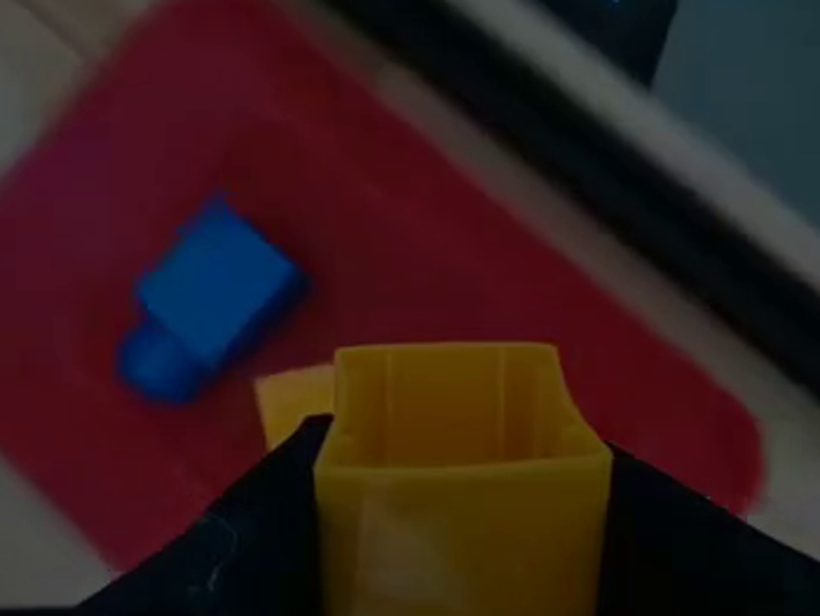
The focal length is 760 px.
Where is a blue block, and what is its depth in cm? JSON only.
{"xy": [209, 298], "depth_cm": 21.1}
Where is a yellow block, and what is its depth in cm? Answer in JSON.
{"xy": [460, 511], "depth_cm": 7.7}
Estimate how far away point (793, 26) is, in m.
0.636
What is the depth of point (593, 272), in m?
0.236
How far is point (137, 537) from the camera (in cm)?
24.2
